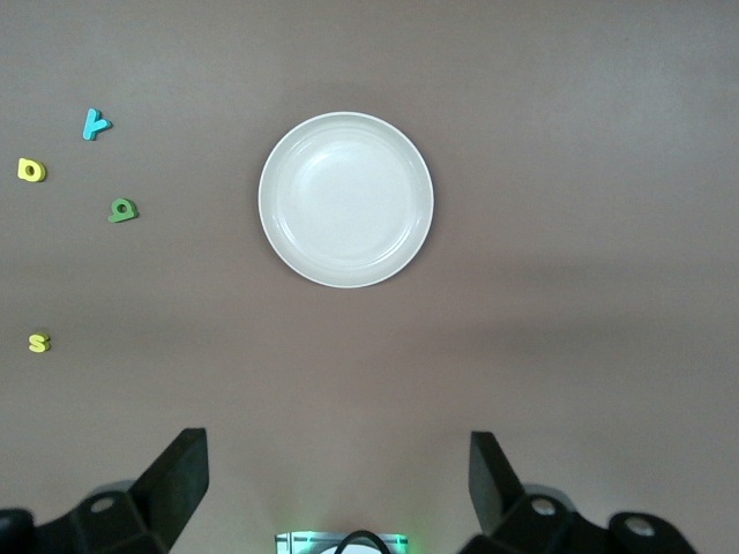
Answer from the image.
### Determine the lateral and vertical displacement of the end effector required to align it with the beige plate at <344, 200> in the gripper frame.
Left by 1.8 cm; up by 10.9 cm

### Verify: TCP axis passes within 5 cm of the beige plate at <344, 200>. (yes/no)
No

